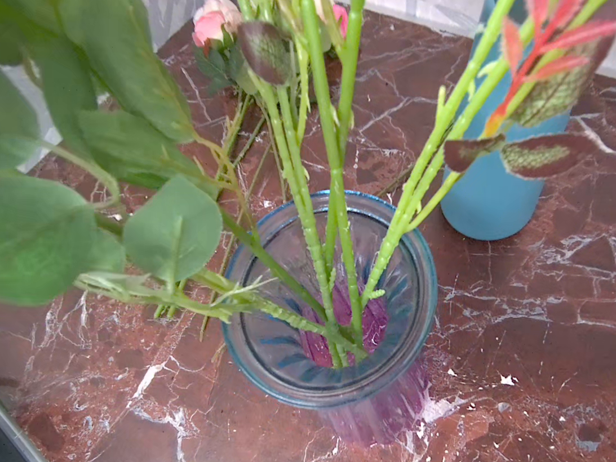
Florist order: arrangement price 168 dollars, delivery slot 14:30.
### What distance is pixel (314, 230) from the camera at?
approx. 191 millimetres

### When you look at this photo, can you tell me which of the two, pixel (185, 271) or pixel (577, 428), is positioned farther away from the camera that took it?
pixel (577, 428)

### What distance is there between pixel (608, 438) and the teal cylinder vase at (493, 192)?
approx. 221 millimetres

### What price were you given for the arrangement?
The arrangement is priced at 168 dollars.

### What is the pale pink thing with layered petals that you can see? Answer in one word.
Flower

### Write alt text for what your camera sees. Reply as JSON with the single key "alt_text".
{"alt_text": "Looking down at green stems in a blue and purple glass vase on a reddish-brown marbled surface, with pink flowers and a blue object behind."}

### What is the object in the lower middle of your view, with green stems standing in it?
It is a glass vase with a blue rim and a purple lower part.

